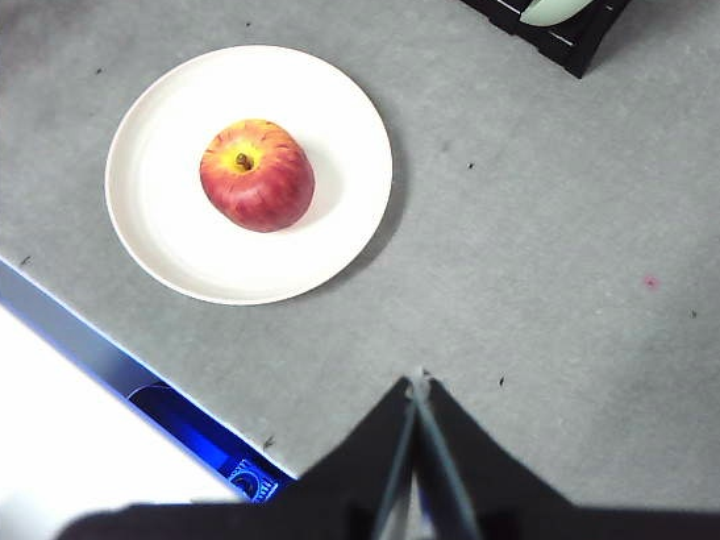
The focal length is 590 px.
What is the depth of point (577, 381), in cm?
41.2
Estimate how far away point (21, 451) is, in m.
0.38
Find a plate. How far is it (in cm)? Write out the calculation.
Position in the image: (163, 244)
Edge pixels: (104, 175), (392, 175)
Size in pixels = 392 - 104 = 288 px
Actual size ≈ 20.2 cm
Depth = focal length · actual size / size in pixels = 590 · 20.2 / 288 = 41.4 cm
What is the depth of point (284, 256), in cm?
42.6
